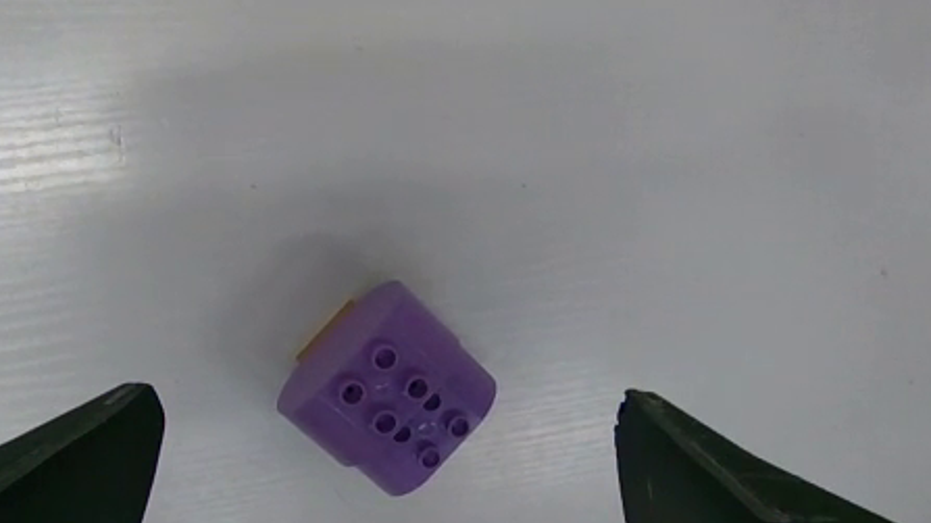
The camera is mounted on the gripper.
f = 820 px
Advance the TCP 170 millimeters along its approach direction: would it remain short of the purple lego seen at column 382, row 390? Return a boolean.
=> False
